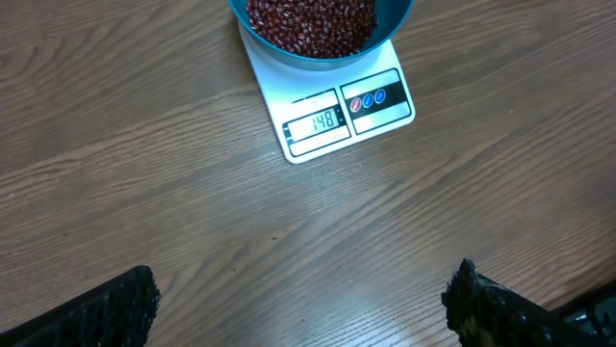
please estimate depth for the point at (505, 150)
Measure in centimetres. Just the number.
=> 36.5
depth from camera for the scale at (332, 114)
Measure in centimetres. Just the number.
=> 33.5
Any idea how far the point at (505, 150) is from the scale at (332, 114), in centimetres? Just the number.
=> 21.2
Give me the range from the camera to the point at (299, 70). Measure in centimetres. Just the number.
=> 33.0
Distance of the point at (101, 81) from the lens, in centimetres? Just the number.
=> 33.7
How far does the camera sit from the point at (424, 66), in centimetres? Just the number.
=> 36.6
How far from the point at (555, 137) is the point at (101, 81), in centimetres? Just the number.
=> 52.7
